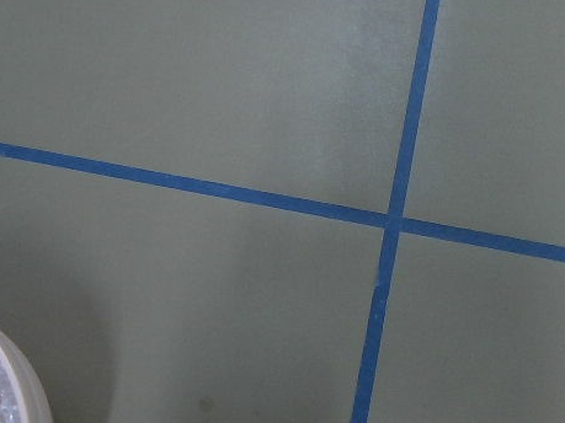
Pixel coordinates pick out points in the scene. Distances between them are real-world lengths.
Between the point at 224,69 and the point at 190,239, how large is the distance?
13.3cm

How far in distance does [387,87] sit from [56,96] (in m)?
0.25

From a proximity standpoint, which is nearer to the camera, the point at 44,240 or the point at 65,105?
the point at 44,240

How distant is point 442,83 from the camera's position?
412 mm

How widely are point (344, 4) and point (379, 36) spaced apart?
0.128 feet

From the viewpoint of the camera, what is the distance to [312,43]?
429mm

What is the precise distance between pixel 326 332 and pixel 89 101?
0.806 ft

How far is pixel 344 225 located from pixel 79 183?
19.3cm

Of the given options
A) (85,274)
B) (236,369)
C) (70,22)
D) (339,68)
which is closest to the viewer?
(236,369)

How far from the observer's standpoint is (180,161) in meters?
0.41

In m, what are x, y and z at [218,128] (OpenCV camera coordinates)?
(-0.047, -0.061, 0.415)

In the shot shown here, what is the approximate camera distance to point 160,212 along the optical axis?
1.312 feet

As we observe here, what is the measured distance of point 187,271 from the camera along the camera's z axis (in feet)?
1.27

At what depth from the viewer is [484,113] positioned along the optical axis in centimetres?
40.4

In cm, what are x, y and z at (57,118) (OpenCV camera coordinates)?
(-17.0, -7.0, 42.6)

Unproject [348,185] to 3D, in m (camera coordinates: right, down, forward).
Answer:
(0.046, -0.018, 0.396)

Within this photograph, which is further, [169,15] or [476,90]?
[169,15]

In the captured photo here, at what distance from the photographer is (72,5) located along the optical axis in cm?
45.3

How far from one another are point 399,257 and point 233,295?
11.4cm

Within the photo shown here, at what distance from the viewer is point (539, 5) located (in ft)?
1.39

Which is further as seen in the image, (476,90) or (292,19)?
(292,19)

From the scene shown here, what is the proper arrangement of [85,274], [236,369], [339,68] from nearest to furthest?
[236,369]
[85,274]
[339,68]

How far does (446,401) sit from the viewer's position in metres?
0.35
